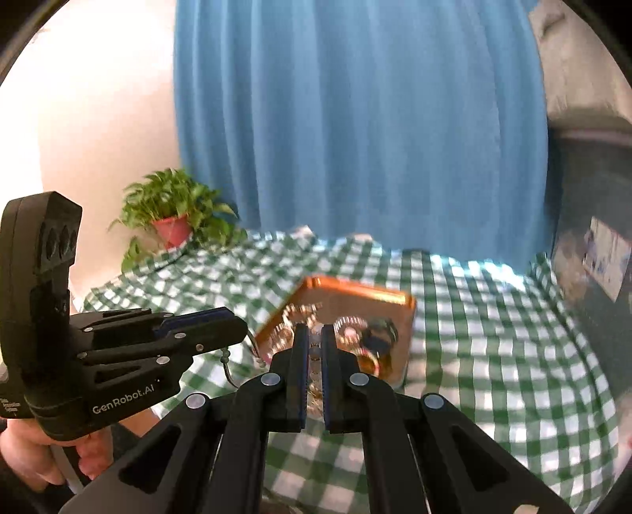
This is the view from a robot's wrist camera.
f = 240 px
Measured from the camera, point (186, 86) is 26.6 in away.
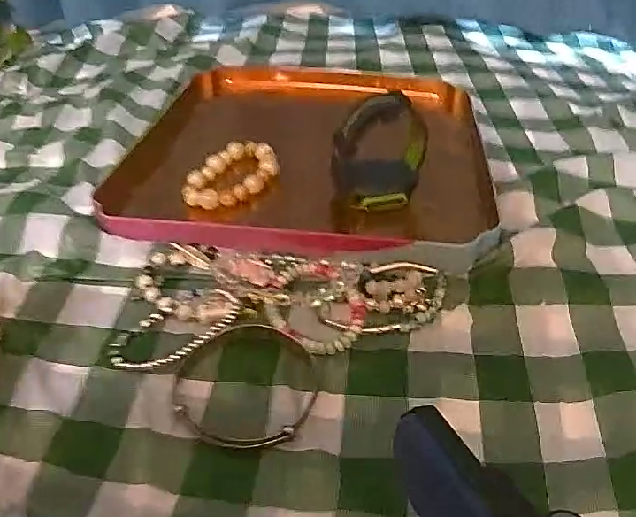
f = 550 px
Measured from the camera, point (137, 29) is 24.4 in away.
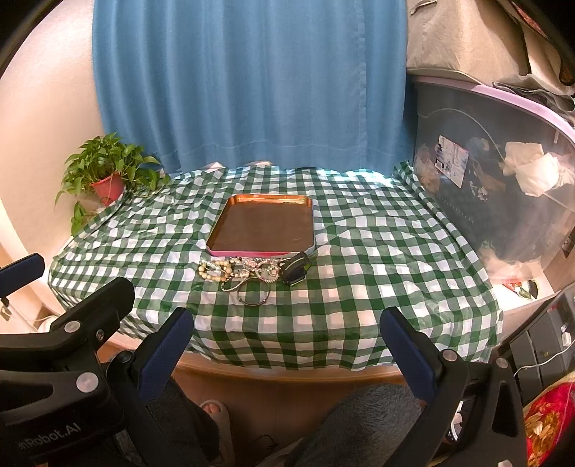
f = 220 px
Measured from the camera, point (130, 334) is 16.8 in away.
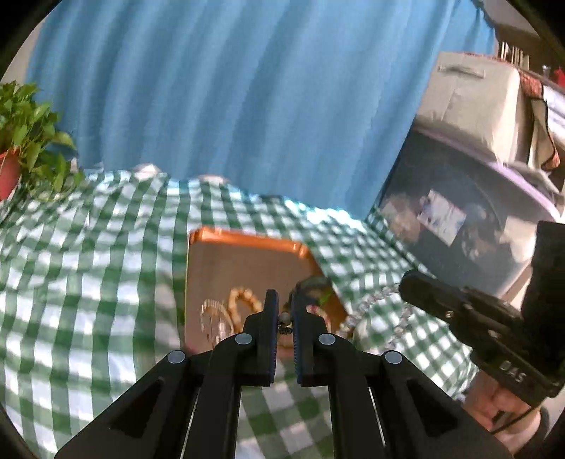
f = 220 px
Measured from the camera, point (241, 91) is 18.1 in away.
